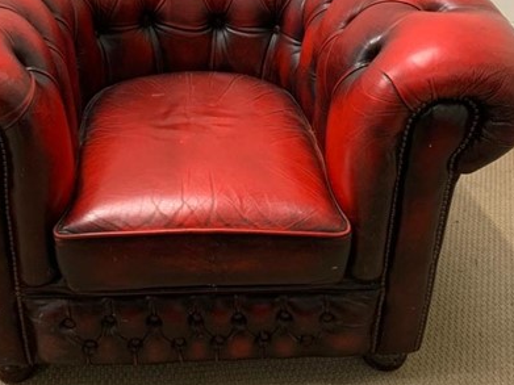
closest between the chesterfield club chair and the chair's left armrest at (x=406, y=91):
The chair's left armrest.
